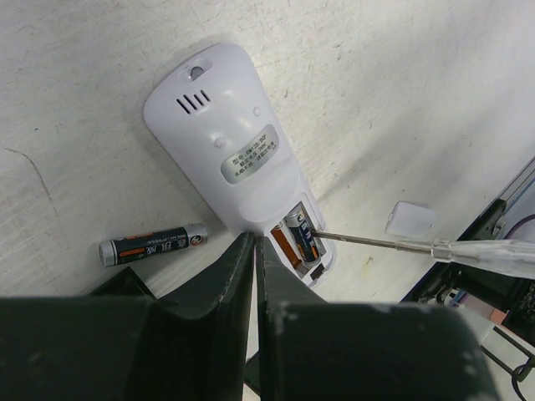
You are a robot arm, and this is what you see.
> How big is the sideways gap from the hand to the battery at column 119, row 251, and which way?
0.049 m left
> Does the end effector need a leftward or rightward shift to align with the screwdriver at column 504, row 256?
Right
